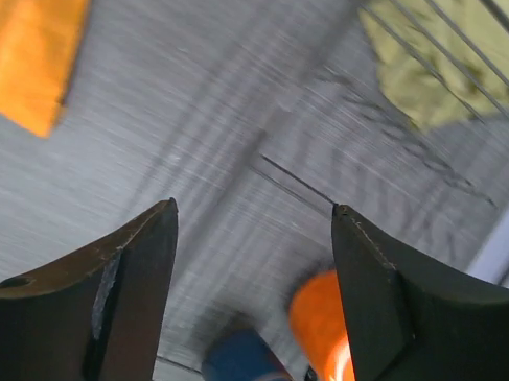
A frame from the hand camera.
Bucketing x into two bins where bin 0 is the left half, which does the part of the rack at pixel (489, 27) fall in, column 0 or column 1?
column 1
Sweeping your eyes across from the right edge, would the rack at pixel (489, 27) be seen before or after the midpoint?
before
